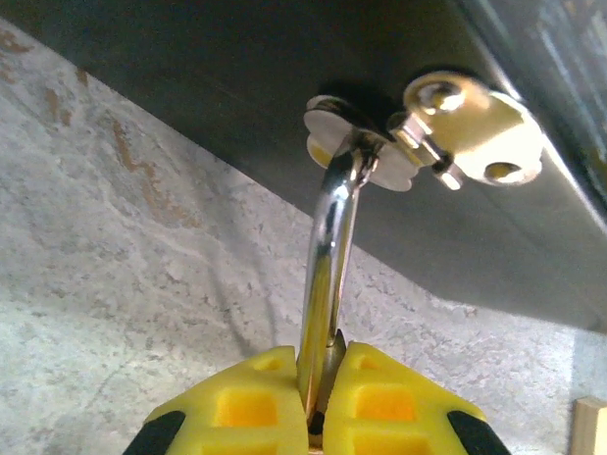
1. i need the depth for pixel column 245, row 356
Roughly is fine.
12 cm
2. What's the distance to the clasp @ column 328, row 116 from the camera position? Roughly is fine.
6 cm
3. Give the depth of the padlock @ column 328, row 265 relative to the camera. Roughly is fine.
6 cm
